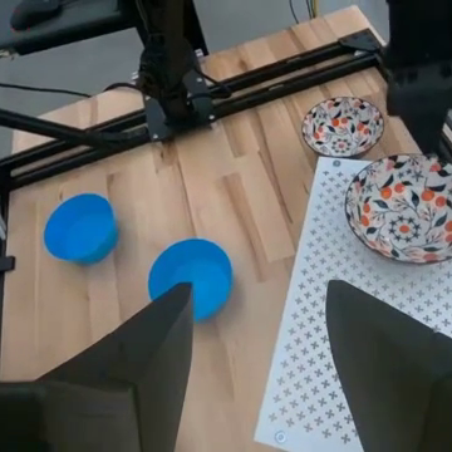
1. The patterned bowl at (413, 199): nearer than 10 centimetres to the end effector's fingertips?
no
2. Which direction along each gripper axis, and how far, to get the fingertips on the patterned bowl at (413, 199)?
18.1 centimetres right, 6.0 centimetres down, 29.9 centimetres forward
